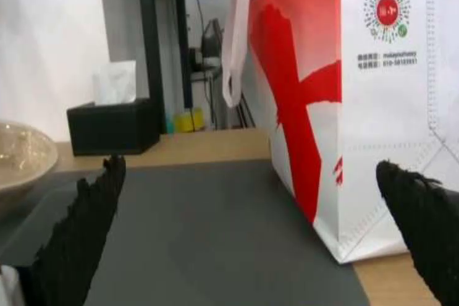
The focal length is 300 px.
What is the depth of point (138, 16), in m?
1.078
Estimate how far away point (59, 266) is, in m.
0.081
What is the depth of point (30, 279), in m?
0.072
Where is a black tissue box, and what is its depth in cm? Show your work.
Location: (125, 129)
Opposite edges: (70, 131), (157, 125)
Size in the image = sqrt((157 - 70)**2 + (131 - 125)**2) = 87 px
Real size ~ 22.3 cm
Depth = focal length * real size / size in the image = 300 * 22.3 / 87 = 76.9 cm
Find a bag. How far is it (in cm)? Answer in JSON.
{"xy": [386, 46], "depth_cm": 29.3}
